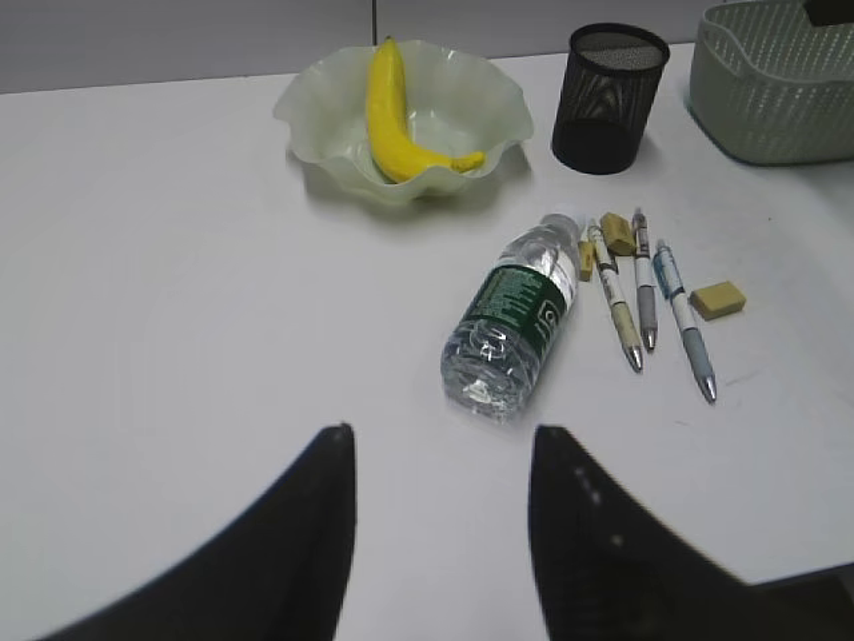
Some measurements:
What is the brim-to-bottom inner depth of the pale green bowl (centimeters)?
5.2cm

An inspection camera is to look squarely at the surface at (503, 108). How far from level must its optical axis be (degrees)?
38°

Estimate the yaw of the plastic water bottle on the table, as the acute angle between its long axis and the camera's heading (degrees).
26°

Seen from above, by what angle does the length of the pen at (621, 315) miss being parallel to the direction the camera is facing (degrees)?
5°

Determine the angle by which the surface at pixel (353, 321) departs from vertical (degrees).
90°

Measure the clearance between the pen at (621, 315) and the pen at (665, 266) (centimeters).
3.0cm

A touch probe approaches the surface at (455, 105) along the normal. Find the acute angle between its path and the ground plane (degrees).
34°

